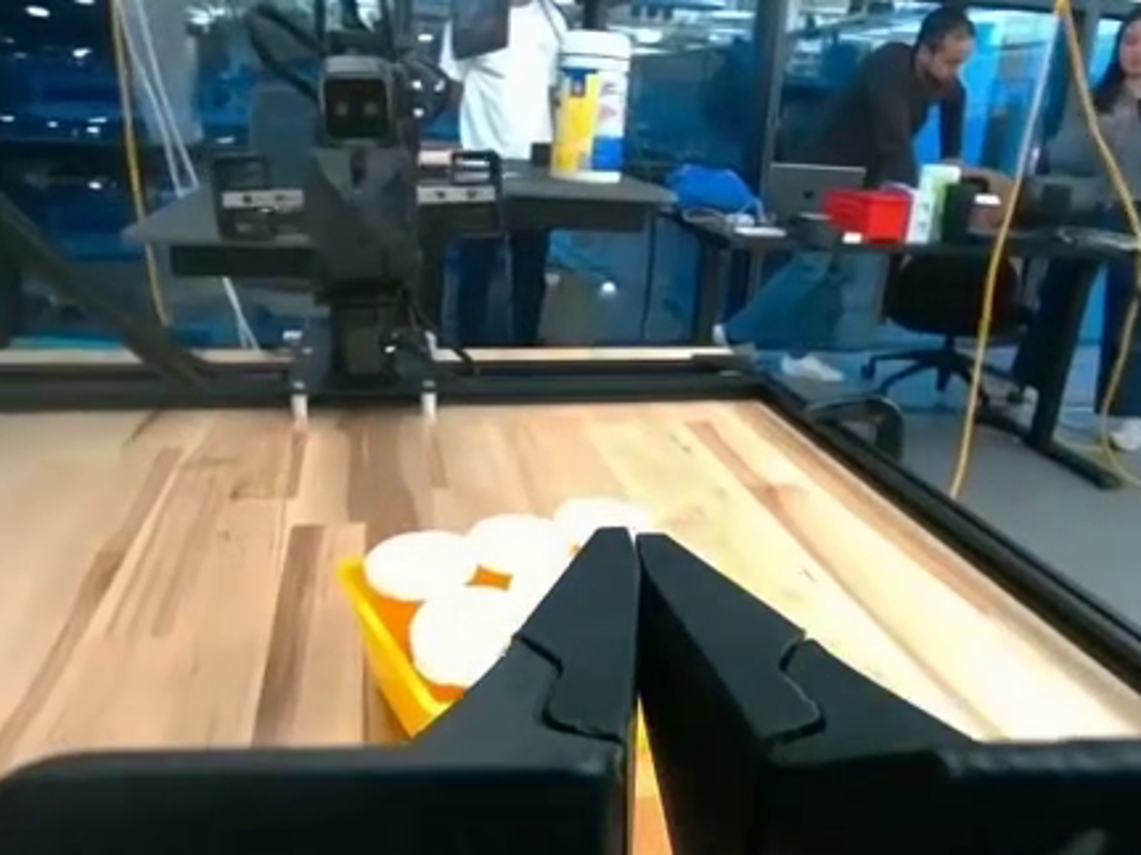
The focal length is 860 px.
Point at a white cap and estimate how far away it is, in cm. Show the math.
Pixel: (422, 562)
Edge pixels: (366, 565), (475, 565)
Span in pixels = 475 - 366 = 109 px
Physical span ≈ 4.5 cm
Distance from the camera = focal length × physical span / span in pixels = 860 × 4.5 / 109 = 35.5 cm
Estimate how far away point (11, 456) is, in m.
0.594
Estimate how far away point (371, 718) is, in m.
0.366
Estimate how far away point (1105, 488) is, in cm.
288.3
